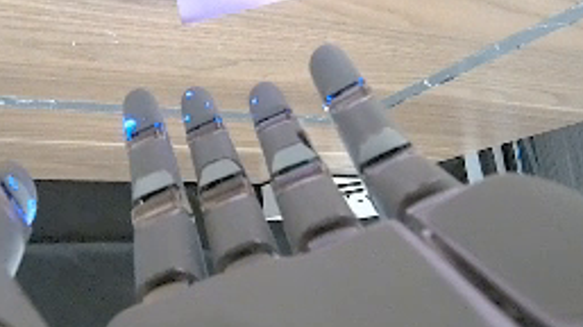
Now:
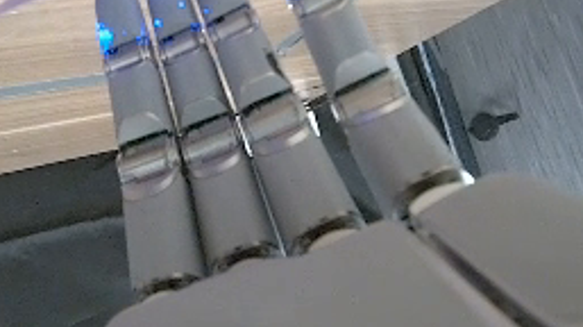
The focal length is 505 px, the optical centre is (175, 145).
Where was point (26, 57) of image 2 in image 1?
[117, 81]
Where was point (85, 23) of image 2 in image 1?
[168, 63]
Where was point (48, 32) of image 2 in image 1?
[139, 64]
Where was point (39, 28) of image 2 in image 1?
[133, 58]
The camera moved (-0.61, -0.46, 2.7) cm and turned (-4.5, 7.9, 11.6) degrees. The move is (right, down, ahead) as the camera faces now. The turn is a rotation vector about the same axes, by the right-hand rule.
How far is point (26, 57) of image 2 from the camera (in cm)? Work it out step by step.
Match in image 1: (117, 81)
Lens distortion: small, but non-square pixels can throw off triangulation
Estimated depth ≈ 27.0 cm
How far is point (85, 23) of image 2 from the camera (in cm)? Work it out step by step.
Match in image 1: (168, 63)
Lens distortion: small, but non-square pixels can throw off triangulation
Estimated depth ≈ 25.2 cm
